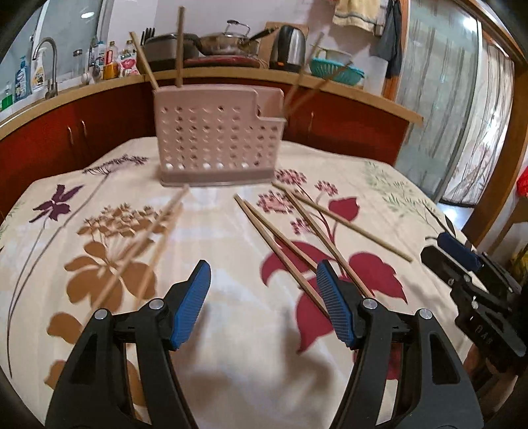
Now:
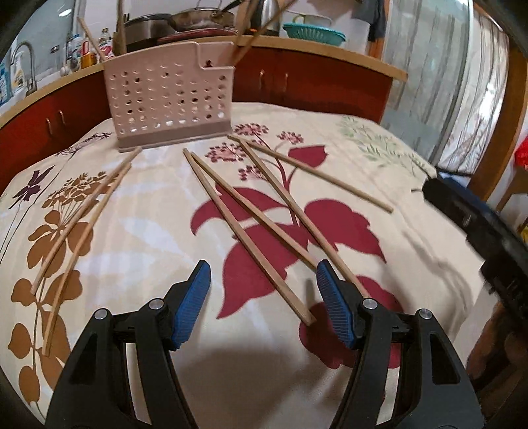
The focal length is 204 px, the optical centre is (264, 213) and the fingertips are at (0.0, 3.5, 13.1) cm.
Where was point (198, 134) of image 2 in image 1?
[245, 179]
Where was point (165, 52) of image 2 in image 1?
[223, 96]
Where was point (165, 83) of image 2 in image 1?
[220, 126]
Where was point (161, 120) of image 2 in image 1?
[212, 162]
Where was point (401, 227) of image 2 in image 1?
[419, 275]
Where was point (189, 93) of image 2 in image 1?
[242, 140]
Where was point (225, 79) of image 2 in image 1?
[276, 130]
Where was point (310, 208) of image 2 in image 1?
[352, 260]
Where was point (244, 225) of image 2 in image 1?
[306, 277]
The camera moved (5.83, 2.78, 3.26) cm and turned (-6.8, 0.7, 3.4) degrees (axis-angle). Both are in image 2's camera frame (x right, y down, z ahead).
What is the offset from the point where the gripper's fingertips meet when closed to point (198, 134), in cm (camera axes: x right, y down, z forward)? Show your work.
In image 1: (245, 179)
Lens distortion: too large to triangulate
Depth by eye ≈ 26.9 cm
Right of the camera ≈ -9.6 cm
Down from the camera ≈ -11.5 cm
From the fingertips = (right, down, depth) − fingertips = (-9.6, -11.5, 26.9) − (0.0, 3.5, 13.1) = (-9.6, -15.0, 13.8) cm
Between the fingers? no
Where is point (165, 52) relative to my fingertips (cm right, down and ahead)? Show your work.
In image 1: (223, 96)
Lens distortion: too large to triangulate
Depth by eye ≈ 16.6 cm
Right of the camera ≈ -12.0 cm
Down from the camera ≈ -19.4 cm
From the fingertips = (right, down, depth) − fingertips = (-12.0, -19.4, 16.6) − (0.0, 3.5, 13.1) = (-12.0, -22.9, 3.5) cm
Between the fingers? no
